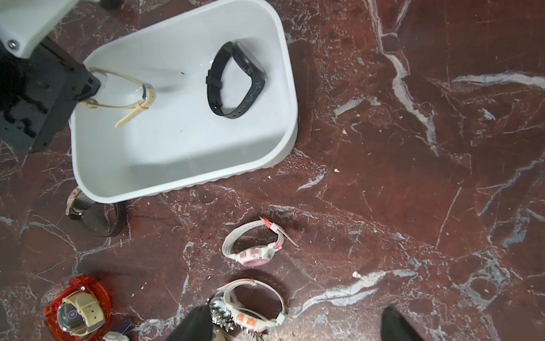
For this image, determine the depth of point [13, 278].
A: 38.3 centimetres
B: 83.8 centimetres
A
Is point [362, 310] more remote from the camera than point [56, 123]?
A: Yes
B: No
A
Point [498, 132] is less than 12 centimetres from camera, true?
A: No
B: Yes
A
nearer the camera? point [88, 24] or point [509, 211]
A: point [88, 24]
B: point [509, 211]
B
In this picture, how far from the camera is point [89, 86]?
A: 15.1 centimetres
B: 22.9 centimetres
C: 34.9 centimetres
B
How distant is point [509, 211] from point [498, 132]?
A: 3.2 centimetres
B: 7.0 centimetres
C: 1.5 centimetres
B
